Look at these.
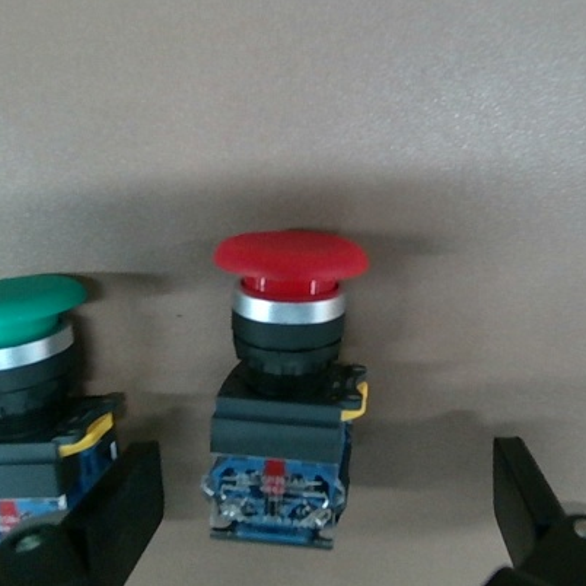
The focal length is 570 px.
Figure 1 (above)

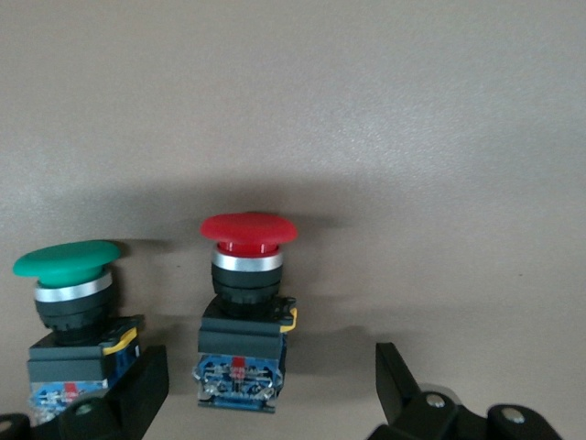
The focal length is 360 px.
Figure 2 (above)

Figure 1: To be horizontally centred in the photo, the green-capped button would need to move right.
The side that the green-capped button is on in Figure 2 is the left.
